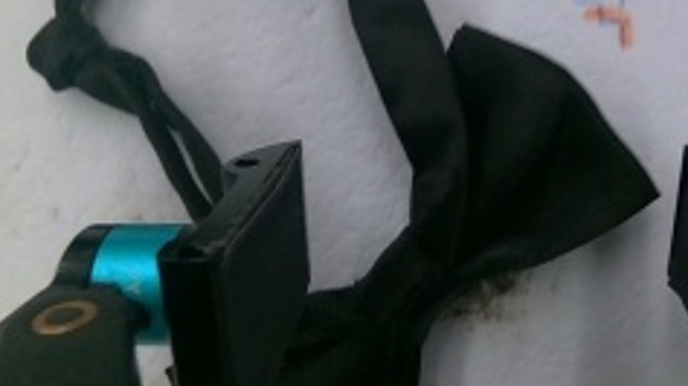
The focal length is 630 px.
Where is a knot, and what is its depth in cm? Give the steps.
Location: (68, 42)
Edges: (40, 75), (89, 26)
Apparent size = √((89 − 40)² + (75 − 26)²) = 69 px
True size ≈ 1.4 cm
Distance = focal length × true size / apparent size = 630 × 1.4 / 69 = 12.8 cm
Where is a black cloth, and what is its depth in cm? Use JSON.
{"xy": [529, 178], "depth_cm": 11.4}
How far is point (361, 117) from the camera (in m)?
0.131
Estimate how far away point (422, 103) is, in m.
0.115
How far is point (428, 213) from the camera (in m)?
0.114
